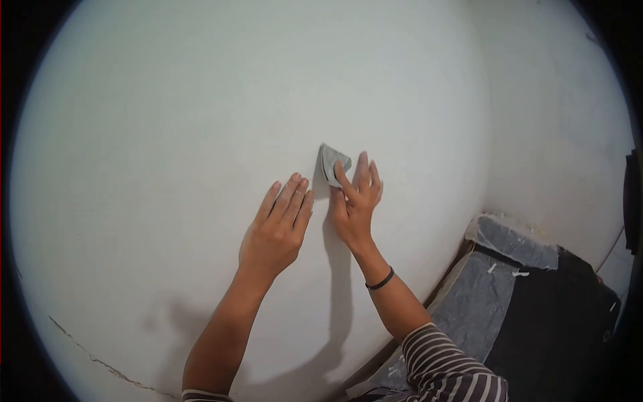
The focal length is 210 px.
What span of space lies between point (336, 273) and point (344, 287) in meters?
0.068

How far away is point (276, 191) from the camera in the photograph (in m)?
0.285

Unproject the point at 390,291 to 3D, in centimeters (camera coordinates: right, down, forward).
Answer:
(11.7, 16.3, 33.5)

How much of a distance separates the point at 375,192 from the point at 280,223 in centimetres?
19.0

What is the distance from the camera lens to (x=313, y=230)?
367mm

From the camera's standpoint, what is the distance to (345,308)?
50.8 cm

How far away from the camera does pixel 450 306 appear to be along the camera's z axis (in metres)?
0.821

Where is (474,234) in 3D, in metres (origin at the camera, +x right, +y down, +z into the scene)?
(0.939, 0.208, 1.044)

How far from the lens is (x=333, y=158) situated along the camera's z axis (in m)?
0.342

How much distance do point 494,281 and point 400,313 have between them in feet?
3.074

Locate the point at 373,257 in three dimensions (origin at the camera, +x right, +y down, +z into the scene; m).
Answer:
(0.085, 0.099, 0.350)

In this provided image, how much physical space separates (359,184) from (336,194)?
0.050m

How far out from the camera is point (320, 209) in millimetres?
357

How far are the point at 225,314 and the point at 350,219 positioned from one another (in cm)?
24.2

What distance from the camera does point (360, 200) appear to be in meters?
0.338

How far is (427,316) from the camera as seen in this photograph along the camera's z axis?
0.318 meters

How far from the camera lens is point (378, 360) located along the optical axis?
42.22 inches
